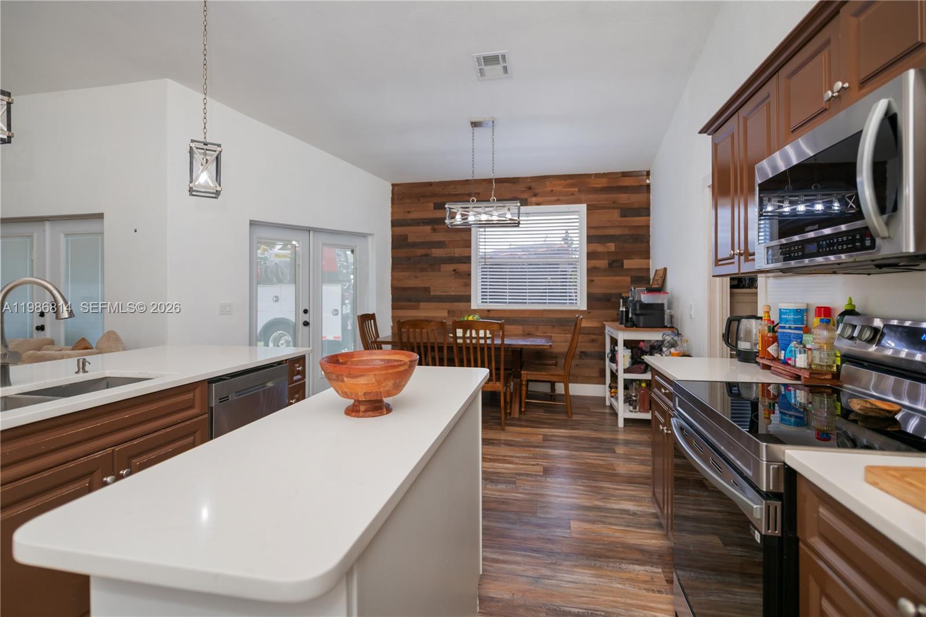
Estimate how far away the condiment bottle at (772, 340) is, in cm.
197.1
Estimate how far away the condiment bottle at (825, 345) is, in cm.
169.8
